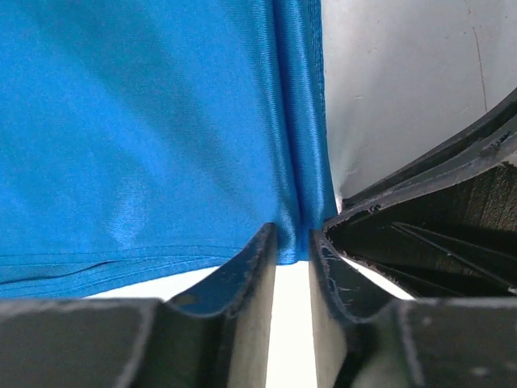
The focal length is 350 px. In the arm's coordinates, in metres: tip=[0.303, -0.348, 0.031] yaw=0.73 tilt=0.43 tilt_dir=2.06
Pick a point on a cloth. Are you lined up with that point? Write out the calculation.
Cloth: pixel (138, 145)
Where the gripper would land: (288, 228)
Offset right in the picture: about -0.061 m
Offset up in the picture: about 0.038 m
Picture right, in the arm's axes = (cos(yaw), sin(yaw)) = (cos(0.73), sin(0.73)) = (0.745, 0.667)
Picture up, in the arm's axes = (-sin(yaw), cos(yaw)) = (-0.667, 0.745)
Move = offset right * picture right + offset up * picture up = -0.061 * (0.745, 0.667) + 0.038 * (-0.667, 0.745) = (-0.071, -0.012) m
Goal = tip + move = (0.303, -0.348) + (-0.071, -0.012) = (0.232, -0.360) m
Distance to move = sqrt((-0.071)^2 + (-0.012)^2) = 0.072 m
Lined up (within 0.02 m)? 0.072 >= 0.02, so no
